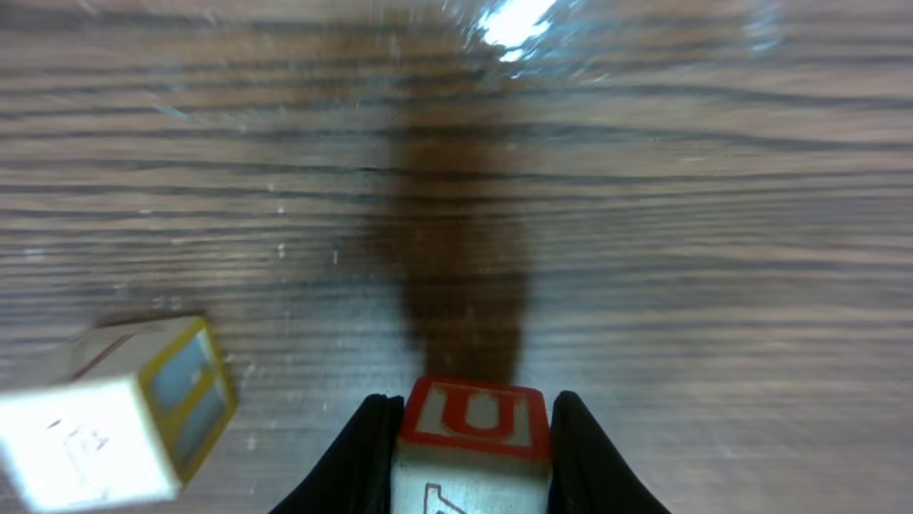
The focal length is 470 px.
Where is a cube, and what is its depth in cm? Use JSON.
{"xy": [474, 450], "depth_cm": 7.6}
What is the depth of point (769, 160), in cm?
10.6
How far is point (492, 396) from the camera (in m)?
0.091
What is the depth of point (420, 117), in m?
0.102
